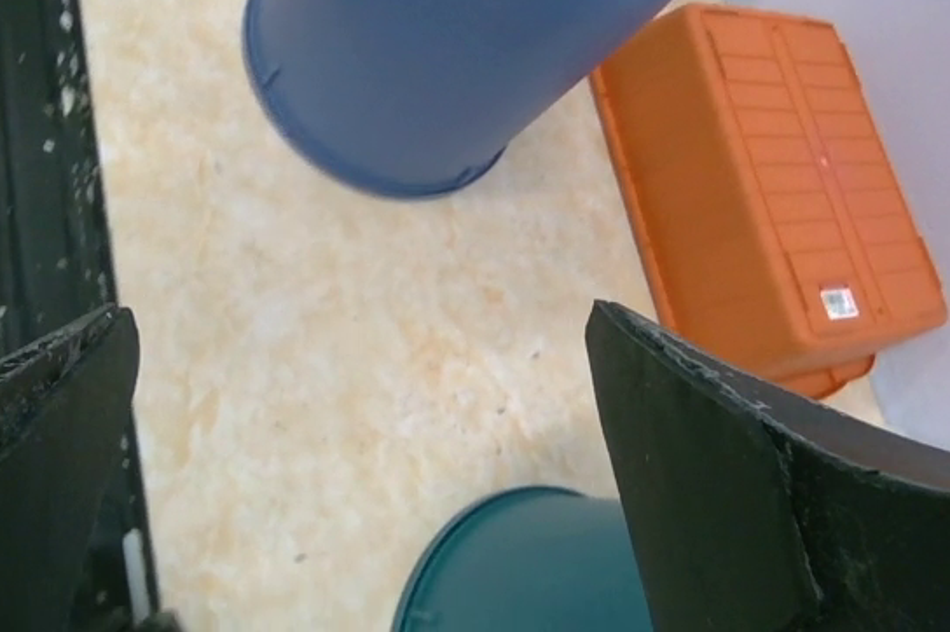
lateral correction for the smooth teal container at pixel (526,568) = right
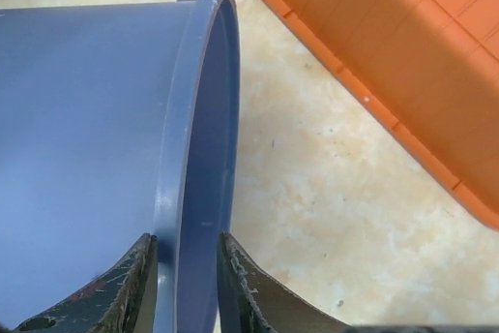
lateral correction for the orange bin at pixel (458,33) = right
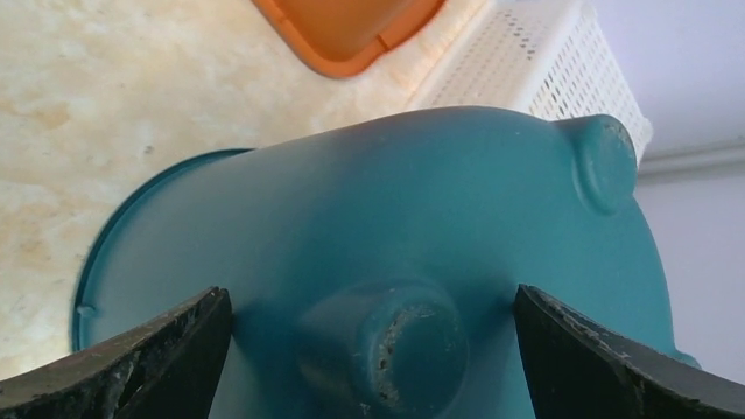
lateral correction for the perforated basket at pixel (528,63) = right
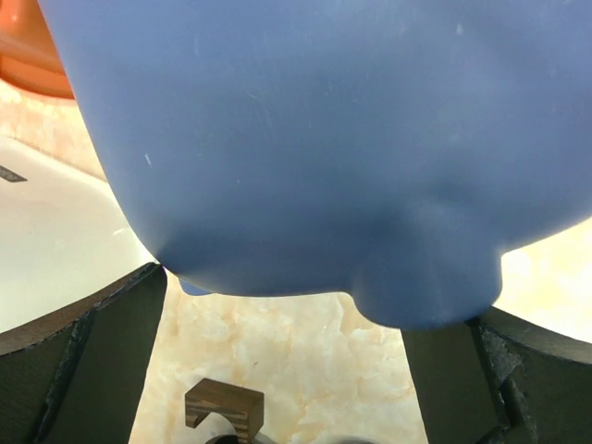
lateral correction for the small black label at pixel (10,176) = left
